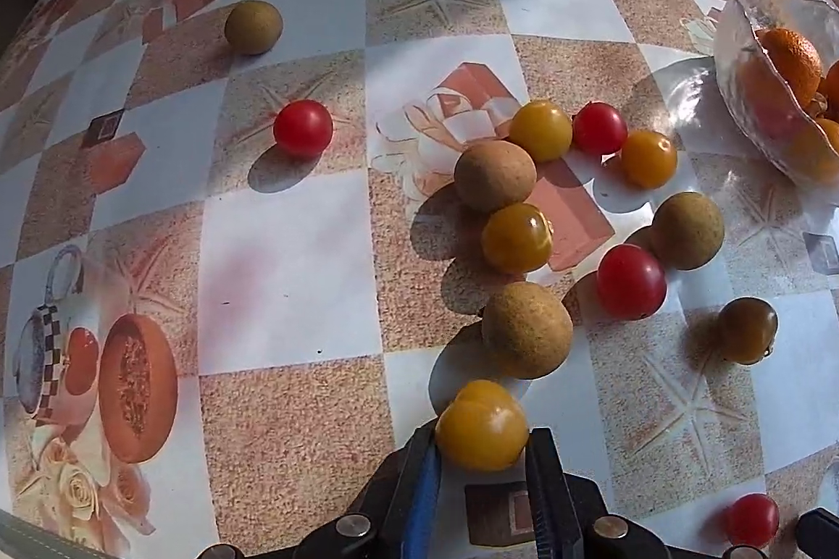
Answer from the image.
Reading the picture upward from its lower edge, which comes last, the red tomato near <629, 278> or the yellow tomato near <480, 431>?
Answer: The red tomato
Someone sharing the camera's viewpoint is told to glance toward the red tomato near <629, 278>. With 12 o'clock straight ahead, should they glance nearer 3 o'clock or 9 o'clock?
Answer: 3 o'clock
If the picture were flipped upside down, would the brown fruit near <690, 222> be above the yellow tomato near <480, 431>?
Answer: No
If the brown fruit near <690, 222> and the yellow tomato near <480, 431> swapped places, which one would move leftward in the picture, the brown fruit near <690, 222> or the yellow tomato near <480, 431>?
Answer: The brown fruit
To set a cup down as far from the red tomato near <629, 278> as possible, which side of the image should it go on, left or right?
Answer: Left
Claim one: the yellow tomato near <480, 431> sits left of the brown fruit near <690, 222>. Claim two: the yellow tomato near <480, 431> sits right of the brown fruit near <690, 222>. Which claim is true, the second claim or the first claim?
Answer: The first claim
